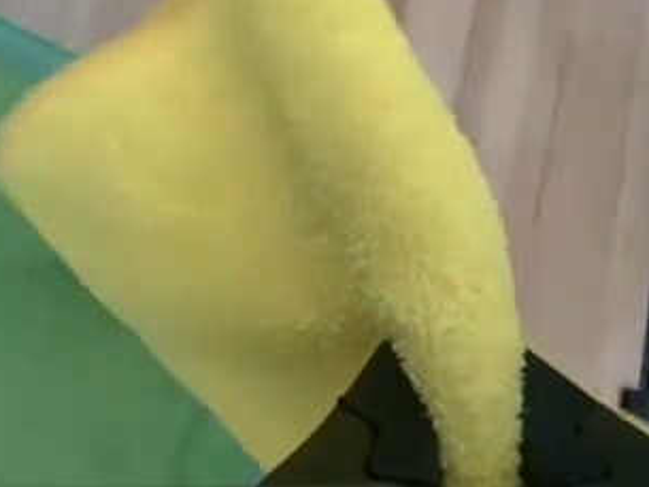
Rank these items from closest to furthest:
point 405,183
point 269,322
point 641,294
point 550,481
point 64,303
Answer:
1. point 550,481
2. point 405,183
3. point 269,322
4. point 64,303
5. point 641,294

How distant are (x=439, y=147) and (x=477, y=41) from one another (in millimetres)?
268

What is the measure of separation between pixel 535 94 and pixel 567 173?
4.8 cm

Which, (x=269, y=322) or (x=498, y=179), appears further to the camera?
(x=498, y=179)

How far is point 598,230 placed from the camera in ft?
1.266

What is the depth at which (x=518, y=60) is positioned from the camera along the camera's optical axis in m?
0.355

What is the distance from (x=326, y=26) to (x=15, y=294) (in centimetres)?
12.5

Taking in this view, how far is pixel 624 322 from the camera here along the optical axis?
0.396 meters

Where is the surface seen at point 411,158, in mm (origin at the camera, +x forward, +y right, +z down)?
(92, 12, -12)

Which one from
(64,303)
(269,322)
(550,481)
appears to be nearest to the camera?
(550,481)

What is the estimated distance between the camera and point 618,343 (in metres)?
0.391

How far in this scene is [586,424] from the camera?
68mm

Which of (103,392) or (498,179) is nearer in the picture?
(103,392)

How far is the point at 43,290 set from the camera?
7.49 inches

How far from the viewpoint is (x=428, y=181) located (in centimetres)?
9.1

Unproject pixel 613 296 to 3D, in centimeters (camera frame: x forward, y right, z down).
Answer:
(39.0, 17.0, 3.1)

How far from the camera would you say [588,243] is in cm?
38.0

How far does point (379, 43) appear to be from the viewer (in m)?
0.102

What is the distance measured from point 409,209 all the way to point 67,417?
0.458 ft

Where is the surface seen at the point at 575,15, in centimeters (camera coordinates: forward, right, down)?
(38.4, 14.5, -13.2)

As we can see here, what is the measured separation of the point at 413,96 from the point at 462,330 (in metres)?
0.035

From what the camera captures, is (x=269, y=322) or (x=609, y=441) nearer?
(x=609, y=441)

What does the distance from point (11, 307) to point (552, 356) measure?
0.269 meters
